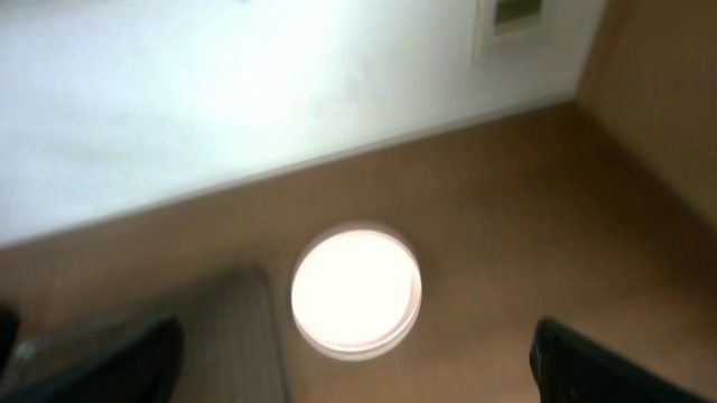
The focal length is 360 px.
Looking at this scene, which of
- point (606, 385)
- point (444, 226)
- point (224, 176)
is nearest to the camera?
point (606, 385)

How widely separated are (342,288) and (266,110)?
32.7 centimetres

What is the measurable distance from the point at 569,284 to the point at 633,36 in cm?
41.8

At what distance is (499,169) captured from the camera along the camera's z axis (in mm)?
646

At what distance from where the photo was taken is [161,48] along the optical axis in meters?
0.52

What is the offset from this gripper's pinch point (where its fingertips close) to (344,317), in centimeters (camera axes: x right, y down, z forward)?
(-1.5, 13.0, 41.6)

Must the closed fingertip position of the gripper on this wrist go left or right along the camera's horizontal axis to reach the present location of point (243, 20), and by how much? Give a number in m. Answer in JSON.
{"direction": "left", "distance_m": 0.157}

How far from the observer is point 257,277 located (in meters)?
0.58

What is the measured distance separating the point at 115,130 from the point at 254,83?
249 millimetres

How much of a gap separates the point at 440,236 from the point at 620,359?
0.52 m

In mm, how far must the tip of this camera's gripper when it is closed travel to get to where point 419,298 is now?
434

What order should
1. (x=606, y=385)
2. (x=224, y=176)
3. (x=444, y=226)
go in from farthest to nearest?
(x=224, y=176), (x=444, y=226), (x=606, y=385)

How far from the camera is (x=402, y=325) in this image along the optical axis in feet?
1.61

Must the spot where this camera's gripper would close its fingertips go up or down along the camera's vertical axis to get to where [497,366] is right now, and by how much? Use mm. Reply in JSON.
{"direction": "down", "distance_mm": 172}

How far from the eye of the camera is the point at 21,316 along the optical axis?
60.0cm

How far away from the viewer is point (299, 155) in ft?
2.35

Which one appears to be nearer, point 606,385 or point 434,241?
point 606,385

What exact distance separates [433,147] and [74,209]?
2.359 ft

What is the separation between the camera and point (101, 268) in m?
0.64

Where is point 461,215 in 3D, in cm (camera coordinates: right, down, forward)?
(17.4, 2.5, 59.9)

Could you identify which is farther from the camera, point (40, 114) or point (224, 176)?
point (224, 176)

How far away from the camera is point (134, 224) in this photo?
69.8 cm

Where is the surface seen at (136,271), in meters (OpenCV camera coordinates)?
(-0.379, 0.124, 0.624)

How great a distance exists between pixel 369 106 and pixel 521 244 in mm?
346

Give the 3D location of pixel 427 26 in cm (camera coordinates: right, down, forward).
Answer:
(11.3, -27.2, 56.6)

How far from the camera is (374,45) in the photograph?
57.4cm

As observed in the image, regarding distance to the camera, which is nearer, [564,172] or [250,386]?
[250,386]
